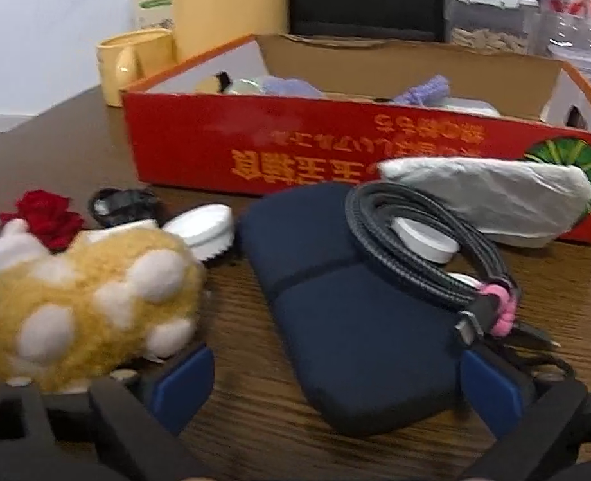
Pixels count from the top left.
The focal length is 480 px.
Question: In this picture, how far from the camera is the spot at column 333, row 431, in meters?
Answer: Approx. 0.171 m.

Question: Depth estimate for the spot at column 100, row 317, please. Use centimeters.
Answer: Approx. 16.9 cm.

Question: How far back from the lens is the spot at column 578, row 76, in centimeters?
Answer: Approx. 33.3 cm.

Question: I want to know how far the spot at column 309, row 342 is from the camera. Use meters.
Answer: Approx. 0.177 m.

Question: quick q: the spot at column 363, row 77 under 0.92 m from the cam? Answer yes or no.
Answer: Yes.

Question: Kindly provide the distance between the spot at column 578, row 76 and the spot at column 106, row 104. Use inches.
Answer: Approx. 20.4 in.

